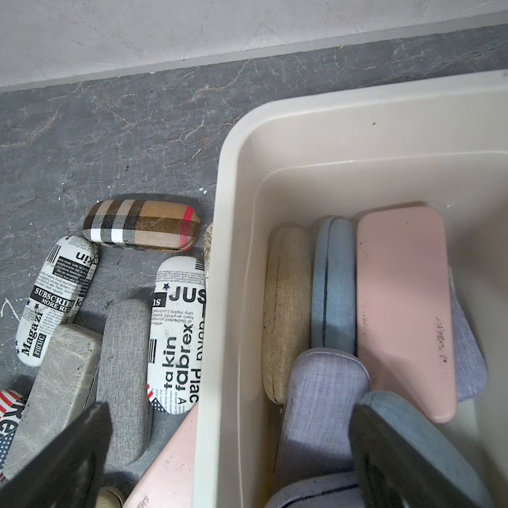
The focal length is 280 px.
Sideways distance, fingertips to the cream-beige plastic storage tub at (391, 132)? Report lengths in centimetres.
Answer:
10.4 to the right
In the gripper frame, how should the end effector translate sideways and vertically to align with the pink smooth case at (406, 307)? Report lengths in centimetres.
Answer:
14.3 to the right, 5.6 down
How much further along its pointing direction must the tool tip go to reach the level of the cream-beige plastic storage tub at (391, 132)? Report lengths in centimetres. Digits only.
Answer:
14.2
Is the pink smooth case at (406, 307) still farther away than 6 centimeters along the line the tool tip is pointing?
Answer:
Yes.
